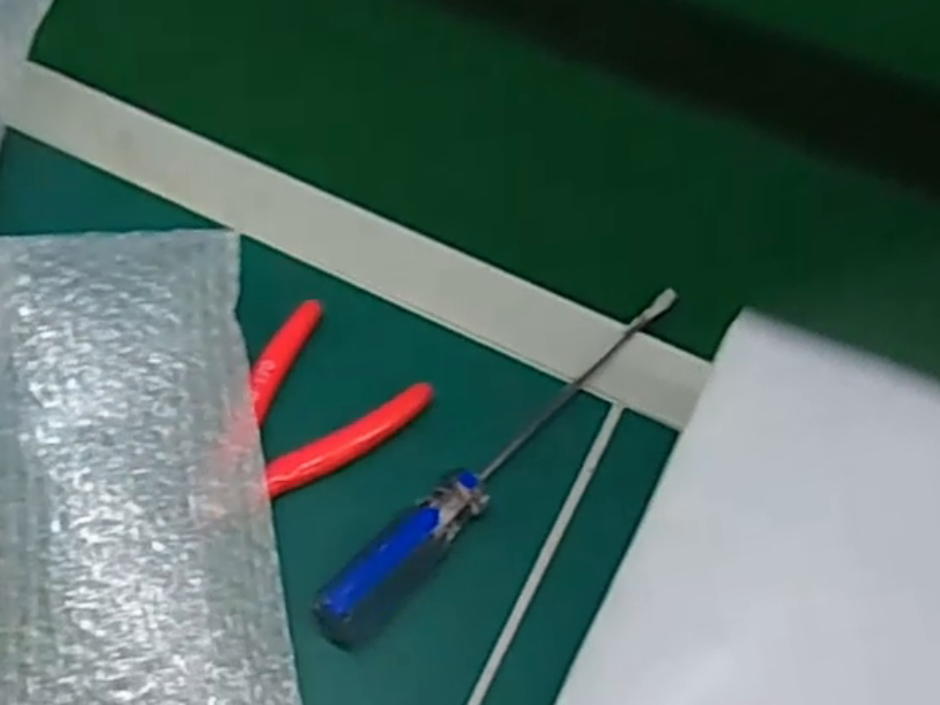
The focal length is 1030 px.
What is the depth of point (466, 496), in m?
0.426
